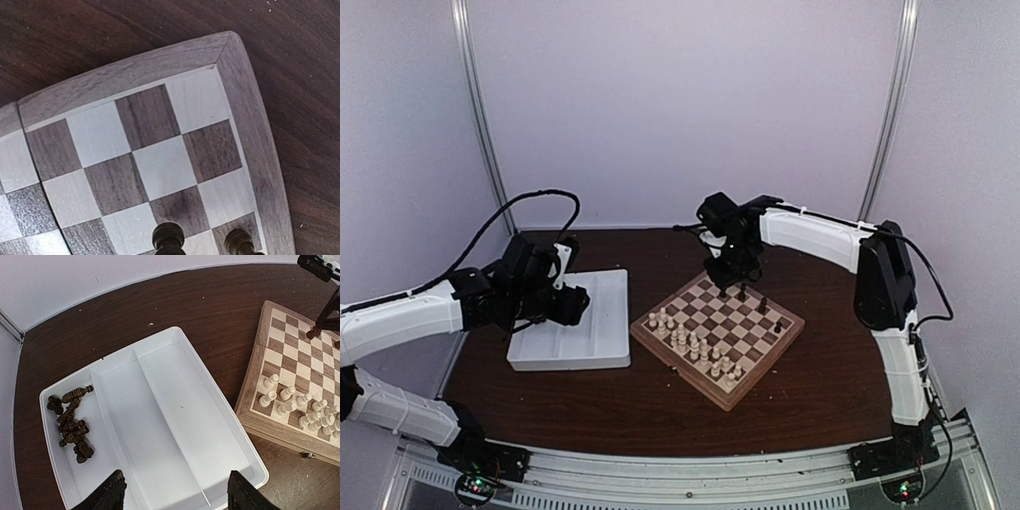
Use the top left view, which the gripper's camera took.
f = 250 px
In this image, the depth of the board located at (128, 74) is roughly 5.5 inches.
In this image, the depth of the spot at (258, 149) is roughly 5.8 inches.
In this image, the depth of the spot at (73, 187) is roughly 5.3 inches.
